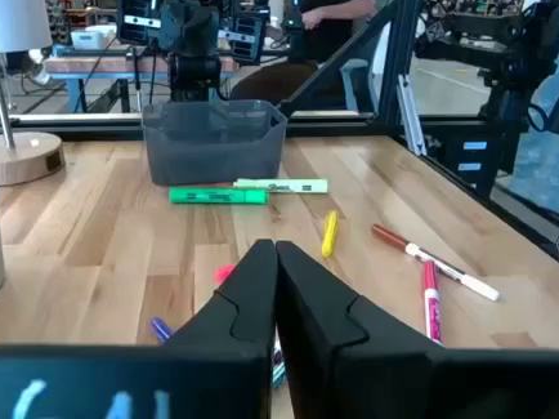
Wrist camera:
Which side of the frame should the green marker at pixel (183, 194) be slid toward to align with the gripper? right
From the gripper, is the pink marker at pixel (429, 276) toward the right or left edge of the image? right
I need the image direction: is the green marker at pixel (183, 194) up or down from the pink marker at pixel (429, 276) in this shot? up
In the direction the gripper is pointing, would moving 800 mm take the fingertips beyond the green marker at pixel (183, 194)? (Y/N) Y
